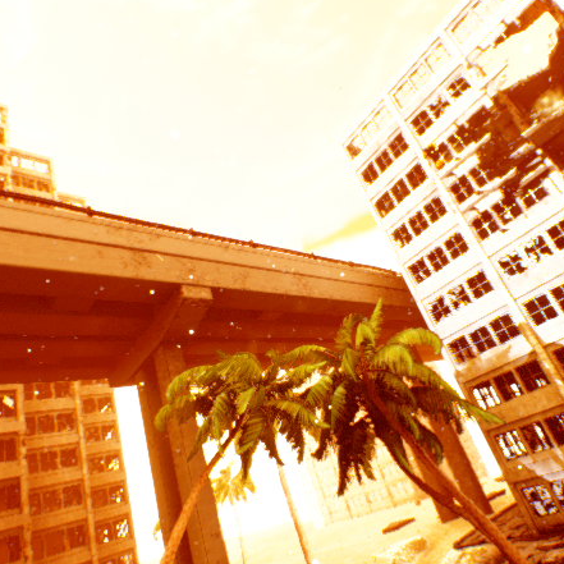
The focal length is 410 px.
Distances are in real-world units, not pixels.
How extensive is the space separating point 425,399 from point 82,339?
1773cm

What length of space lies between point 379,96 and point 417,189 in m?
8.57

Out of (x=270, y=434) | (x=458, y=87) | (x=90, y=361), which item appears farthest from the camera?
(x=458, y=87)

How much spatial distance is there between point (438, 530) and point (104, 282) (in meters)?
31.0

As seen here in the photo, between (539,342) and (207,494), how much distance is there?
1911 cm

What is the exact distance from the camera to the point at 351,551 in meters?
34.2

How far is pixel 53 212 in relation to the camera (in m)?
17.7

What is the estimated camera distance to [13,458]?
28.7 metres

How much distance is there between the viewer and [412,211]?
1150 inches

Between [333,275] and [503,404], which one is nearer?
[503,404]

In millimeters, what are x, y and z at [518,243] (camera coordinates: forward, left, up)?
(23677, -13527, 2080)

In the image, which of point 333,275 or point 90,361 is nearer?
point 90,361

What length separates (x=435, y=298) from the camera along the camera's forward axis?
2712cm

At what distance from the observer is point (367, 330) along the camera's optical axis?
15926 mm

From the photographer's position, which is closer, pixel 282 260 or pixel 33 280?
pixel 33 280

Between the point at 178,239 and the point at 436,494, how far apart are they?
16.9 meters

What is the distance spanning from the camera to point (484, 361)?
2408 cm

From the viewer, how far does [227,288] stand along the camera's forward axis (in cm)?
2194

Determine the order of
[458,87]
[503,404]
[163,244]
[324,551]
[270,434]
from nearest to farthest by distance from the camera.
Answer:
[270,434], [163,244], [503,404], [458,87], [324,551]

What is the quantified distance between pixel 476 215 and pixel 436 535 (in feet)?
79.6

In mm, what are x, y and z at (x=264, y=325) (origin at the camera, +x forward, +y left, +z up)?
(27570, 1208, -3056)

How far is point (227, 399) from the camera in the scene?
42.6ft

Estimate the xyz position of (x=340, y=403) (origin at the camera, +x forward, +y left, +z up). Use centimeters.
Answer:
(1699, -251, -523)
